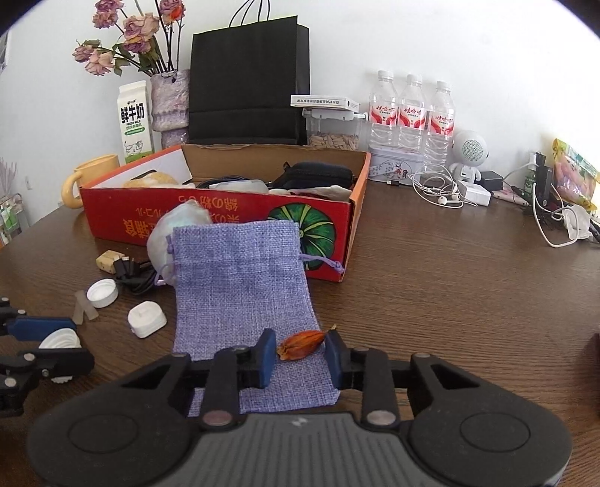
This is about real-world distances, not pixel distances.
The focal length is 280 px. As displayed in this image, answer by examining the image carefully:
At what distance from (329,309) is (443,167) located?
0.49 m

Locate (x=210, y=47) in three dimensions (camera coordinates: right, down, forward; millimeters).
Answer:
(-192, -473, 425)

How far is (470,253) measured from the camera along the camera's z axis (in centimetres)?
27.9

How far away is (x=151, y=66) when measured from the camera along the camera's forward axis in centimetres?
45.3

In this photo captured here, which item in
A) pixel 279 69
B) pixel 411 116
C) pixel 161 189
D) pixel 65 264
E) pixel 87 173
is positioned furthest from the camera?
pixel 411 116

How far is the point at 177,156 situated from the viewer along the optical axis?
1.391 ft

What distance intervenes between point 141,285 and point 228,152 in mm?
296

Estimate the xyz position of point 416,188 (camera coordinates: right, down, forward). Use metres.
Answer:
(0.209, -0.149, 0.462)

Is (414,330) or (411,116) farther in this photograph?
(411,116)

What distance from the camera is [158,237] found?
0.18 metres

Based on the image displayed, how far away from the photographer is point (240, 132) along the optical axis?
1.702ft

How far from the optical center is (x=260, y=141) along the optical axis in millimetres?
518

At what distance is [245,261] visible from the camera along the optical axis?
18.5 cm

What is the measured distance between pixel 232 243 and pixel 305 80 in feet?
1.57

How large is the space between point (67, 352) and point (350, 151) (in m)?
0.39

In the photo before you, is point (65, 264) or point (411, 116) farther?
point (411, 116)

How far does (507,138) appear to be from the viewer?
460mm

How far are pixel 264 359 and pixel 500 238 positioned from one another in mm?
380

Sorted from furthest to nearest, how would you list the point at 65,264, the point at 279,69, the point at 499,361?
the point at 279,69 → the point at 65,264 → the point at 499,361

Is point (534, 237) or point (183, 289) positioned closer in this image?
point (183, 289)

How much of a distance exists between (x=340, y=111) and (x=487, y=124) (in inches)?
14.12

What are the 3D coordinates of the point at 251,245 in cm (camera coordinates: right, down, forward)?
(-3.3, -1.6, 18.3)

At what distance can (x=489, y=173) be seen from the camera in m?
0.50
